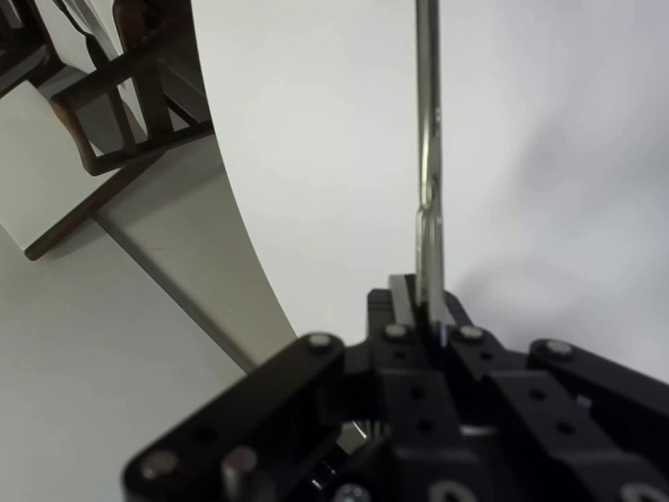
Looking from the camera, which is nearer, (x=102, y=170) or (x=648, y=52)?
(x=648, y=52)

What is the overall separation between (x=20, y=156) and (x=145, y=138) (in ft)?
1.193

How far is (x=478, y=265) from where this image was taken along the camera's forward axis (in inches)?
10.96

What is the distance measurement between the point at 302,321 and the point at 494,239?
233 millimetres

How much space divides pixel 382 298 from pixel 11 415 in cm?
119.1

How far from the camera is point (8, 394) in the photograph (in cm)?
108.3

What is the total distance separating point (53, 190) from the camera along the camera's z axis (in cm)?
128.5

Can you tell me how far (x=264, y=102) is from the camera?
0.323 metres

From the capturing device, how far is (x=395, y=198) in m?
0.293

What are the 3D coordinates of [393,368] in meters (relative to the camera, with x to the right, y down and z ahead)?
(0.013, 0.025, 0.112)

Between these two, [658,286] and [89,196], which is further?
[89,196]

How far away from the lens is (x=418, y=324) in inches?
5.53

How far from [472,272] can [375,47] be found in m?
0.128

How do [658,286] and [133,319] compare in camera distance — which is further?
[133,319]

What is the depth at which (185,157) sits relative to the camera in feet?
5.132

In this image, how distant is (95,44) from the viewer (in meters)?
1.120

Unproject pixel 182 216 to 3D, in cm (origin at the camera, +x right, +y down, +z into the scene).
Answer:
(-43.3, -9.9, 143.8)

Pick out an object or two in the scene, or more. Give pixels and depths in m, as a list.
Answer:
- metal serving spoon (431,168): 0.139 m
